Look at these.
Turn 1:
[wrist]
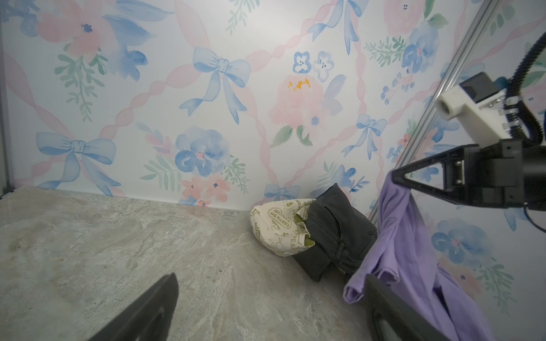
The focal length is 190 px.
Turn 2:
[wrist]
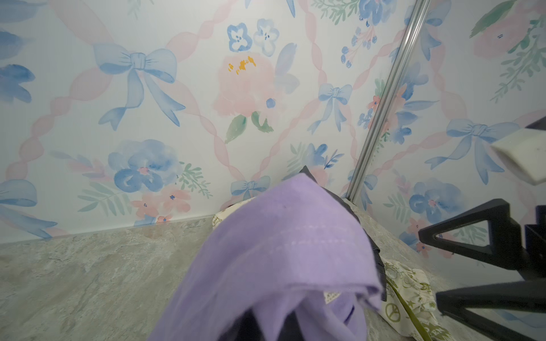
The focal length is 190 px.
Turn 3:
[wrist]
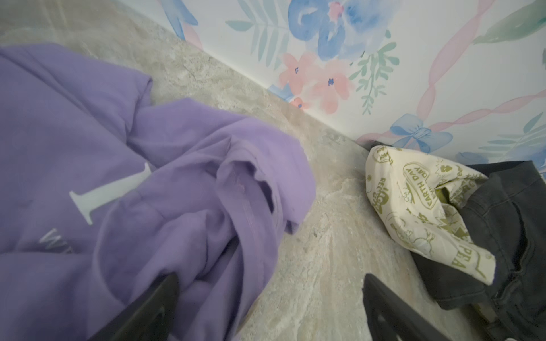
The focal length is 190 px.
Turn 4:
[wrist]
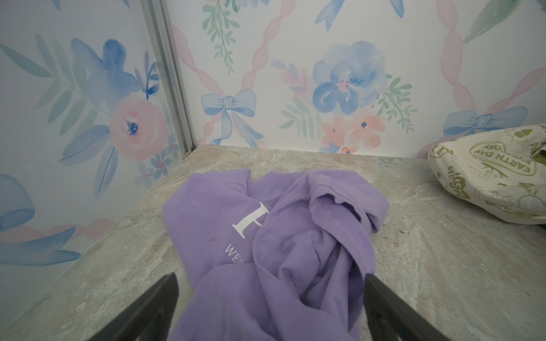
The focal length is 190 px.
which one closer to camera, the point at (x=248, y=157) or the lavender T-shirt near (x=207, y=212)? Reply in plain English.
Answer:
The closer one is the lavender T-shirt near (x=207, y=212).
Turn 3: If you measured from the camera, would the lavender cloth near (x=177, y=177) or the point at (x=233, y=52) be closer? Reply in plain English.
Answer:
the lavender cloth near (x=177, y=177)
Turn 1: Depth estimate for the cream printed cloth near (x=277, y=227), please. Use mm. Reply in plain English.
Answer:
Looks like 513 millimetres.
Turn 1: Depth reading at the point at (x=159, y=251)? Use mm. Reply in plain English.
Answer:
Depth: 387 millimetres.
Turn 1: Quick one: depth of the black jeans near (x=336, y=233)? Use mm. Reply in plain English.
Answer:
Somewhere near 516 millimetres.
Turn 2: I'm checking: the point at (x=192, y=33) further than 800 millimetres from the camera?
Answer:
no
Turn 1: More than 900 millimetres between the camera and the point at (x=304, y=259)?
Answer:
no
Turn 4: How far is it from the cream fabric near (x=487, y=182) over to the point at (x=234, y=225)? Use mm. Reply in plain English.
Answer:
It comes to 362 millimetres.
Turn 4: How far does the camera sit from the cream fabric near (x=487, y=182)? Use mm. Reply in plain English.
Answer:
274 millimetres from the camera.
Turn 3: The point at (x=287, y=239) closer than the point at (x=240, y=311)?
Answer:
no
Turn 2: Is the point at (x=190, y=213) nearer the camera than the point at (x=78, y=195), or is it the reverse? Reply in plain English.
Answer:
The point at (x=78, y=195), by the look of it.
